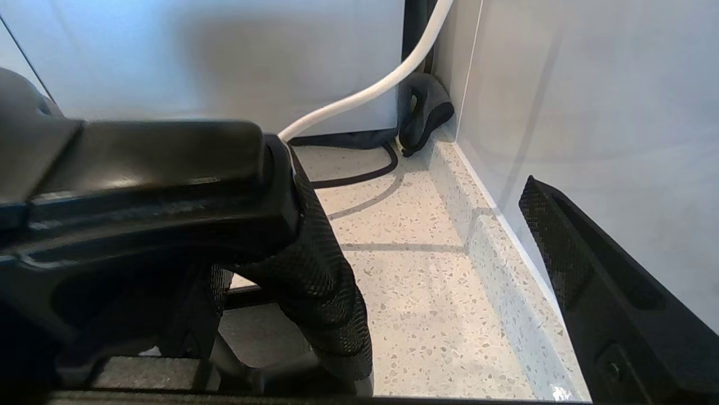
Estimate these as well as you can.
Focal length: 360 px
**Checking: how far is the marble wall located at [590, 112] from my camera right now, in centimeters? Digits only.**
16.9

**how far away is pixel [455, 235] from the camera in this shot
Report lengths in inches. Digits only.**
12.3

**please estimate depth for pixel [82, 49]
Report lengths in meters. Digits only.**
0.280

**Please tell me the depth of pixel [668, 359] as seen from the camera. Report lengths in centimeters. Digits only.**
6.4

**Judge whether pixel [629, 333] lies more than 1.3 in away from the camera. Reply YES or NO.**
YES

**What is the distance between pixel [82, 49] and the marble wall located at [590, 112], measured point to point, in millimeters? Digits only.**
353

